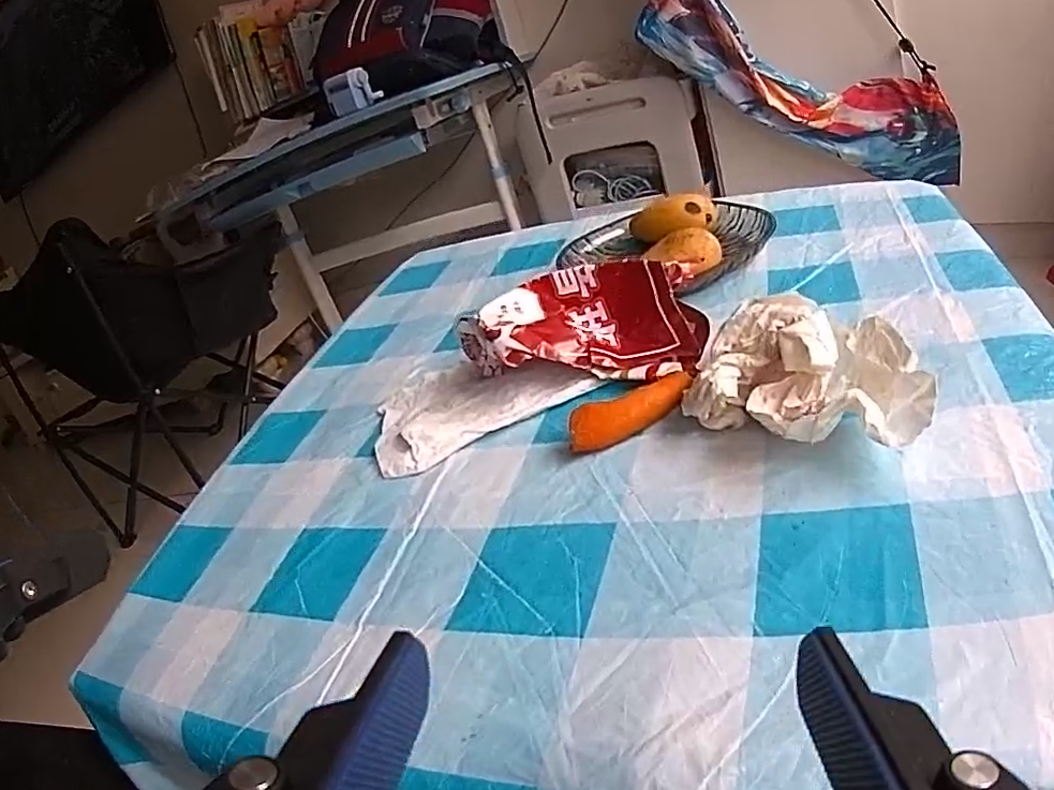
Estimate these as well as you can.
Q1. Which is closest to the camera between the red snack wrapper and the plate?
(1) the red snack wrapper
(2) the plate
A1. (1)

Q2. What is the true length of the red snack wrapper, not its size in pixels?
(1) 35 mm
(2) 247 mm
(3) 129 mm
(4) 67 mm
A2. (3)

Q3. Roughly how far is the red snack wrapper at (x=604, y=318) from the blue checked cloth at (x=610, y=613) in the actual scene?
(1) 116 mm
(2) 186 mm
A3. (2)

